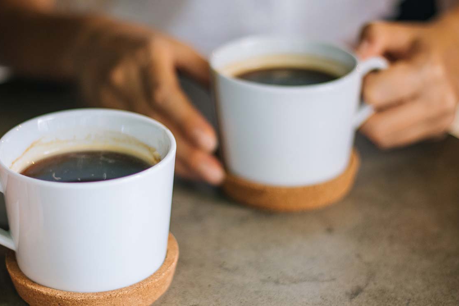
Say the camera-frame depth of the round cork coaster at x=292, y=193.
The round cork coaster at x=292, y=193 sits about 0.497 m away.
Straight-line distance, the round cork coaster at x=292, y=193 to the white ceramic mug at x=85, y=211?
Somewhere around 0.161 m.
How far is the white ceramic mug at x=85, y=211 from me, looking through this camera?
Looks like 0.388 m.
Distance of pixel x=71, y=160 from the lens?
Looks like 0.443 m.
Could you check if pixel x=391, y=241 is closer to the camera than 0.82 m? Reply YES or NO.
YES
